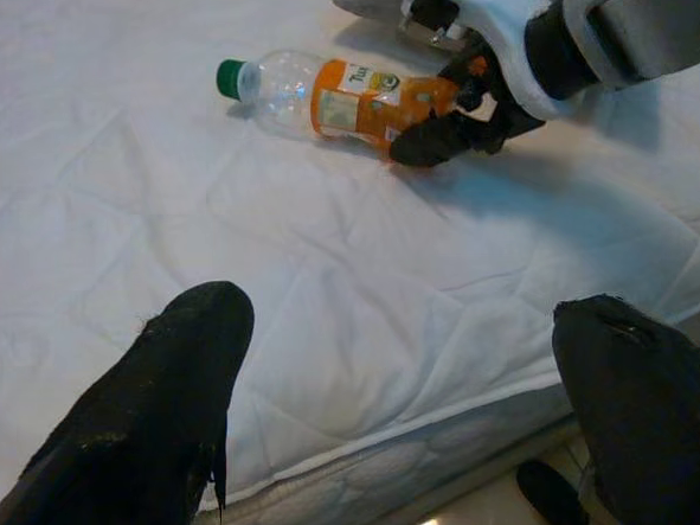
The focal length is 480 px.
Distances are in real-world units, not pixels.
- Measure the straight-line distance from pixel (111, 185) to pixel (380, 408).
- Approx. 258 millimeters.
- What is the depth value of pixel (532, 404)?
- Approx. 382 millimeters.
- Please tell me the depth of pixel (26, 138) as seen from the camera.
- Approx. 411 millimeters.
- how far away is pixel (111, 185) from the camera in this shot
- Approx. 372 millimeters.
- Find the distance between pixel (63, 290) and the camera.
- Approx. 328 millimeters.
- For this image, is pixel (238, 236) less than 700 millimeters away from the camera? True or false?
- True.
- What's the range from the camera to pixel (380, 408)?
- Approx. 307 millimeters.
